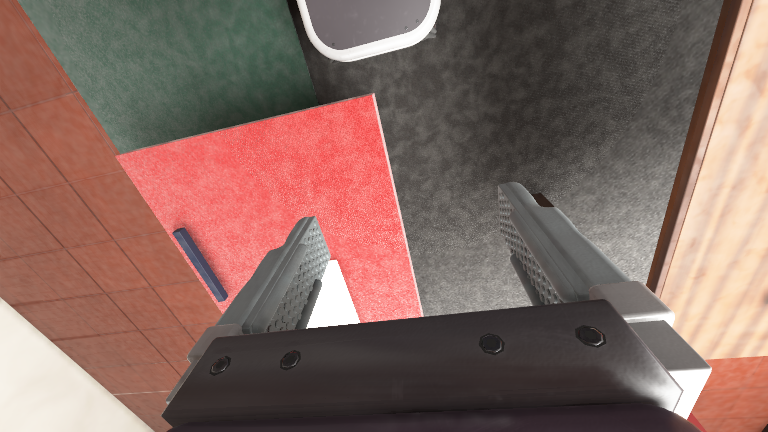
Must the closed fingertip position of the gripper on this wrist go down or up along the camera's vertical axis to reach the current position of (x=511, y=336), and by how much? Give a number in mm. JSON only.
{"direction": "down", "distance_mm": 20}

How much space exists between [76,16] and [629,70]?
6.770 feet

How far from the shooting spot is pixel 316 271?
14.4 centimetres

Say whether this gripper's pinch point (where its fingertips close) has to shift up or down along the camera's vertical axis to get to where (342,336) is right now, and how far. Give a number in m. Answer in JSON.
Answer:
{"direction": "down", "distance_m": 0.024}

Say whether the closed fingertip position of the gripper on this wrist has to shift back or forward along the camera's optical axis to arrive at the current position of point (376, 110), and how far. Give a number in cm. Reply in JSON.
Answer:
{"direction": "forward", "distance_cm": 64.2}

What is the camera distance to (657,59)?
1.006 metres

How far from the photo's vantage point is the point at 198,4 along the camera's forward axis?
3.344ft

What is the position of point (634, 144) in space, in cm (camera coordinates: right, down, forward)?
(101.8, -29.0, 114.9)

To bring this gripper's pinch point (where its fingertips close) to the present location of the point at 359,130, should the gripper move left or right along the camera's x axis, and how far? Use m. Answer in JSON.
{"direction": "left", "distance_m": 0.082}

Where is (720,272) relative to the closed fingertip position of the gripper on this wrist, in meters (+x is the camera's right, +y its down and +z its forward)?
(0.616, 0.102, 0.375)

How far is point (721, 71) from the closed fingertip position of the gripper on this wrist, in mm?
531

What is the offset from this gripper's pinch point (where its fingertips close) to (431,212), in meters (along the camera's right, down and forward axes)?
(0.217, -0.021, 1.214)

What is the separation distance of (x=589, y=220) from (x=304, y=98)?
1390 millimetres

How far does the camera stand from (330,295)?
110.5cm

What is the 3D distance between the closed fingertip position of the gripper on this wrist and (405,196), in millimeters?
1190

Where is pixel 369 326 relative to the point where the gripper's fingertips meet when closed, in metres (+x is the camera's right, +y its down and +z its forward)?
(-0.016, 0.022, -0.087)

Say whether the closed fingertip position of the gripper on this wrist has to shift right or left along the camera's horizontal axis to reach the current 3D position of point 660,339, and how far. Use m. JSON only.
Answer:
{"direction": "right", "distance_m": 0.046}

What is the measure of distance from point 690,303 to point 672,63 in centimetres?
93.9

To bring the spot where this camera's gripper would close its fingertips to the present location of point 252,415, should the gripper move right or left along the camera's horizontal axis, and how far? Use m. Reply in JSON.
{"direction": "left", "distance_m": 0.038}

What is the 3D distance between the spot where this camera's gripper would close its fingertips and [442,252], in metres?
1.367
